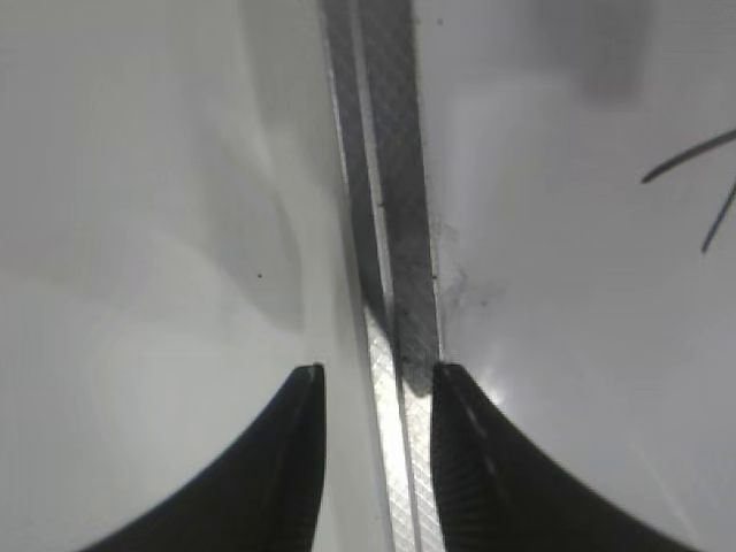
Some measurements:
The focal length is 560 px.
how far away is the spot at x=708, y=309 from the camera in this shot approximately 5.2 in
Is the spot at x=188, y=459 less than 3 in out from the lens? nope
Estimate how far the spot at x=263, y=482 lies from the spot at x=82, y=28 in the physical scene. approximately 3.5 in
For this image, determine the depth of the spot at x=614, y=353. approximately 5.4 in
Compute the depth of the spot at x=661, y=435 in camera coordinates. approximately 5.8 in
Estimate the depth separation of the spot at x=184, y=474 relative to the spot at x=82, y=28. approximately 1.6 in
